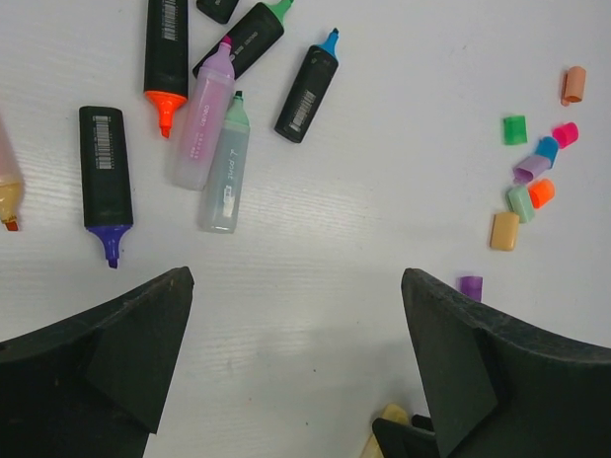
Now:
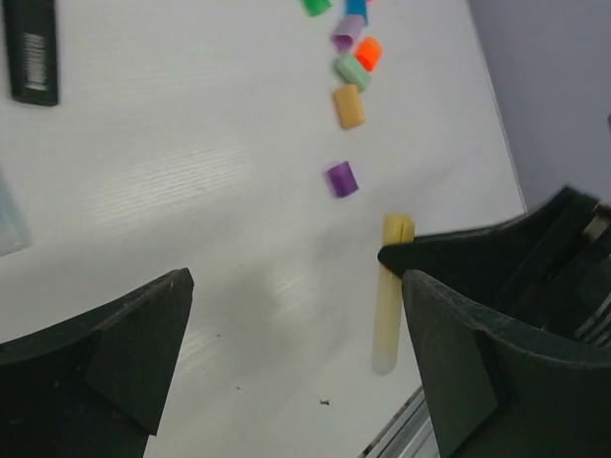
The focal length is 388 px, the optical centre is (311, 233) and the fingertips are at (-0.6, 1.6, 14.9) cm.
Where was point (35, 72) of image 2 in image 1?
[298, 117]
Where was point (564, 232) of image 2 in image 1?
out of view
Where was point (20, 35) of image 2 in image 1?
[303, 90]
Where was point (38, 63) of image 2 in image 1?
[303, 112]
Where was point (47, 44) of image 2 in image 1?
[315, 102]
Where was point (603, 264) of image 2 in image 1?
out of view
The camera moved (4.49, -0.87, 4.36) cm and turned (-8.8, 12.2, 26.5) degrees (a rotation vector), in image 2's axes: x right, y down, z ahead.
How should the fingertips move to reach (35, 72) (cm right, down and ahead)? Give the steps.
In image 1: (298, 117)
Lens distortion: small
Corrected for the turn = (298, 117) rotated by (8.8, -12.2, -26.5) degrees = (142, 84)
Shift in x = 142 - 35 = 107 px
Pixels from centre = 142 - 311 = -169 px
Depth = (focal length · move right - pixels from centre · move ahead) / shift = (388 · 4.49 - (-169) · 4.36) / 107 = (1742.12 - (-736.84)) / 107 = 2478.96 / 107 = 23.2 cm
Right of the camera ≈ -16.8 cm
Down from the camera ≈ -9.8 cm
Offset = (right, down, depth) - fingertips = (-16.8, -9.8, 23.2) - (-0.6, 1.6, 14.9) = (-16.2, -11.4, 8.3) cm
Would closing now pinch that exact spot? no
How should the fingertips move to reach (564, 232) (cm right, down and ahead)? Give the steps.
In image 1: out of view, so can't triangulate
Estimated depth ≈ 19.1 cm
Right of the camera ≈ 12.6 cm
Down from the camera ≈ -0.1 cm
Offset = (right, down, depth) - fingertips = (12.6, -0.1, 19.1) - (-0.6, 1.6, 14.9) = (13.2, -1.7, 4.2) cm
Would closing now pinch that exact spot? no
